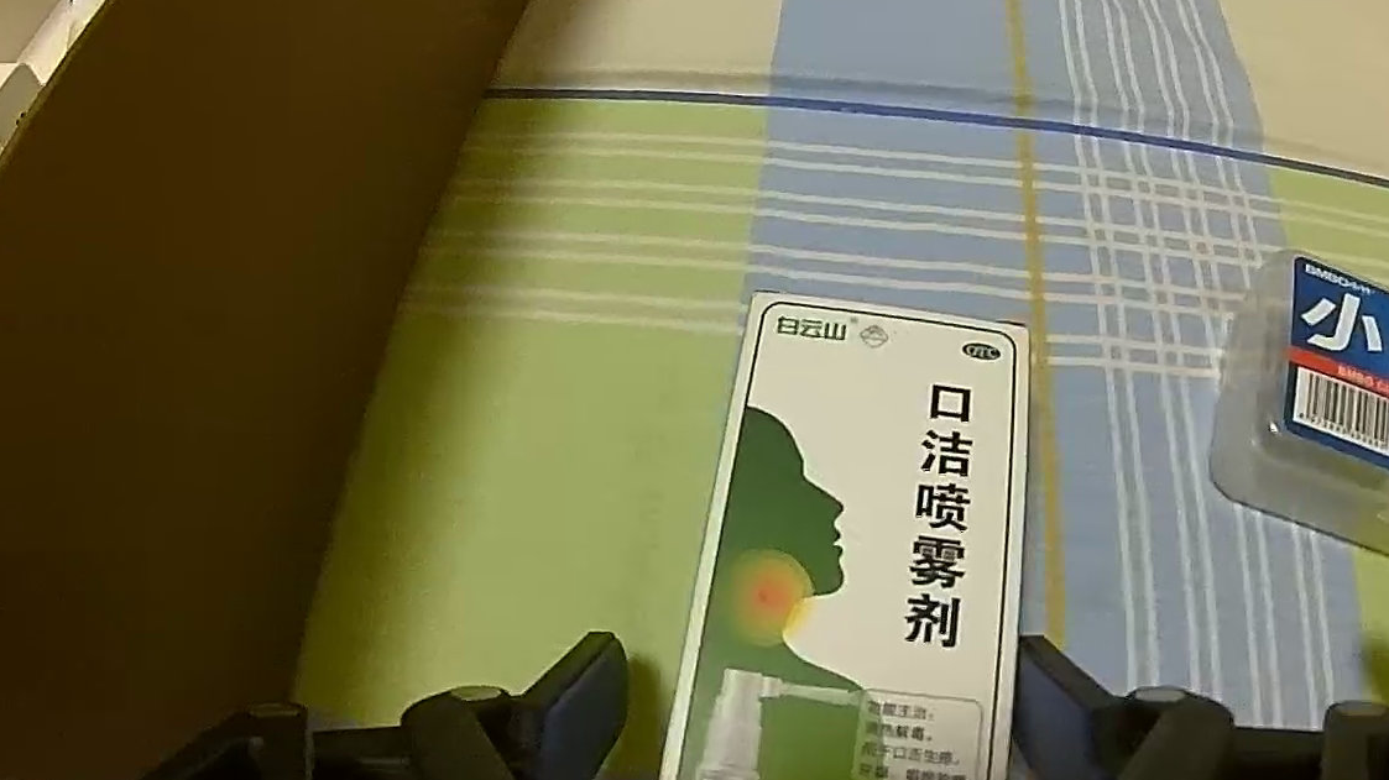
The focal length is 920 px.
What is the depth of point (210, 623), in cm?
13.8
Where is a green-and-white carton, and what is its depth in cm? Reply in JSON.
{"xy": [847, 670], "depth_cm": 13.9}
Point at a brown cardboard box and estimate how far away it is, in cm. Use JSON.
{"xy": [105, 459], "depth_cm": 10.7}
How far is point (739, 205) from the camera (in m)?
0.224
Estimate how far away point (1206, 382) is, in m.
0.207
